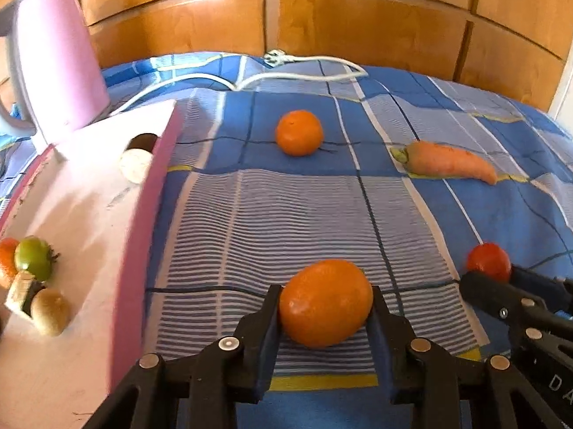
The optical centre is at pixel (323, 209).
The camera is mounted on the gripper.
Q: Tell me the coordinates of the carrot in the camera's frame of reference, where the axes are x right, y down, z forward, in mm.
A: 104, -48, 207
